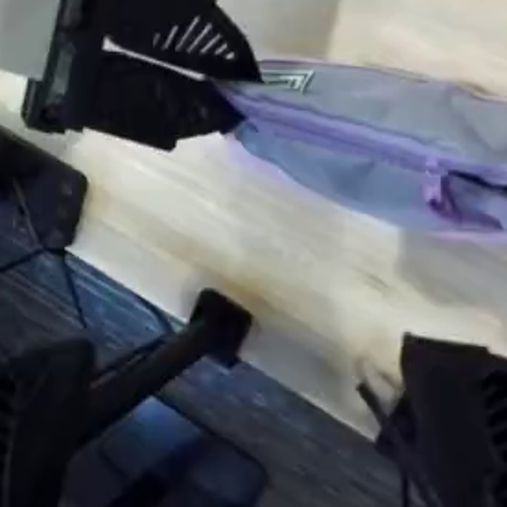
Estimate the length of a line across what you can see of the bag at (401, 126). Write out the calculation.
Real span ~ 7.7 cm
Opposite edges: (383, 217), (411, 76)
Span in the image = sqrt((411 - 383)**2 + (217 - 76)**2) = 144 px
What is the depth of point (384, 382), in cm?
48.3
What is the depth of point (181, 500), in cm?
180.3
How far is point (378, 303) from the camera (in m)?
0.467
